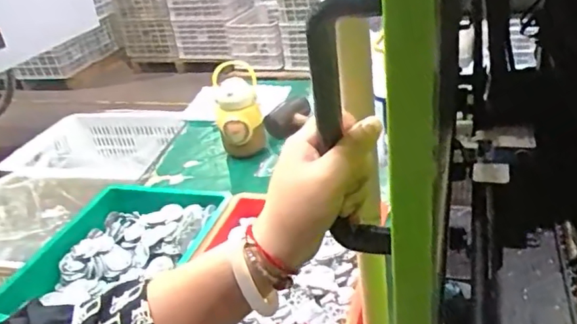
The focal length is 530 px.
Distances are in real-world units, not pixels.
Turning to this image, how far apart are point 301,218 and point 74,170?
1293 millimetres

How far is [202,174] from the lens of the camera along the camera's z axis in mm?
1194

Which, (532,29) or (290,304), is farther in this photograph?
(532,29)

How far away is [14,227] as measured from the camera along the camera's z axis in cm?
146.8

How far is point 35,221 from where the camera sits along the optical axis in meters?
1.485

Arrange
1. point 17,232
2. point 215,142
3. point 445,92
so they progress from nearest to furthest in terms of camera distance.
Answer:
point 445,92 < point 215,142 < point 17,232

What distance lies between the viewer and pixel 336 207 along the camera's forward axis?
36.4cm

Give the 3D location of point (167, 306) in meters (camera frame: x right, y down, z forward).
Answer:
(-0.087, 0.105, 0.381)

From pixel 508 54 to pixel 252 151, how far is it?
0.724 m

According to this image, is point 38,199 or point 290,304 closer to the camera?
point 290,304

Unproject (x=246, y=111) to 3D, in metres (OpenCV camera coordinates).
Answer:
(-0.092, -0.113, 1.168)

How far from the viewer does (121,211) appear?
102.0 centimetres

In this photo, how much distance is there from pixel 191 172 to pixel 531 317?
30.69 inches

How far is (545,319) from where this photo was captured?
656 mm

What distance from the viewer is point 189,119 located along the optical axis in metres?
1.513

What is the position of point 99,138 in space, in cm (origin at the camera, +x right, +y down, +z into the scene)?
(-68.5, -8.7, 191.6)

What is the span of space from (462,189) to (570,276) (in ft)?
0.860

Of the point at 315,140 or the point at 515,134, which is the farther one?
the point at 515,134

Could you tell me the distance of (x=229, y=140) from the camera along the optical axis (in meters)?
1.202

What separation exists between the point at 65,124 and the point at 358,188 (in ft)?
5.914

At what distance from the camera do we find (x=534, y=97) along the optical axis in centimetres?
104.4

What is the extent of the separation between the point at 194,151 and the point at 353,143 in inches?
39.82

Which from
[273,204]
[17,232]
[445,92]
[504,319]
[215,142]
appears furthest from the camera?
[17,232]
